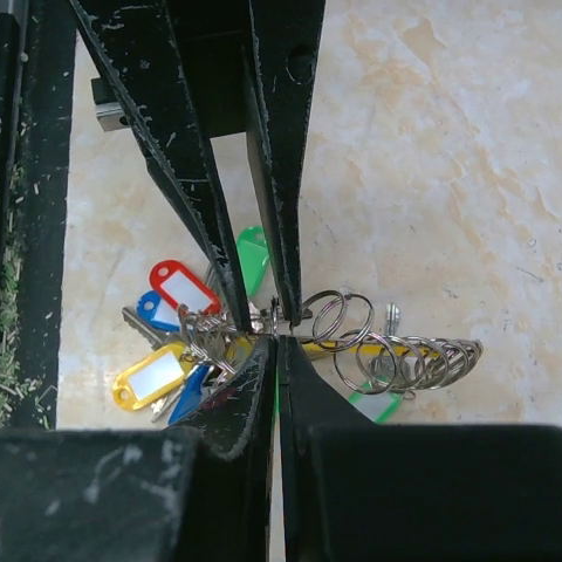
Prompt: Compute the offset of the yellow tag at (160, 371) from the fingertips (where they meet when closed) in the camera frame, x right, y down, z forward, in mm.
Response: [-69, 28, 103]

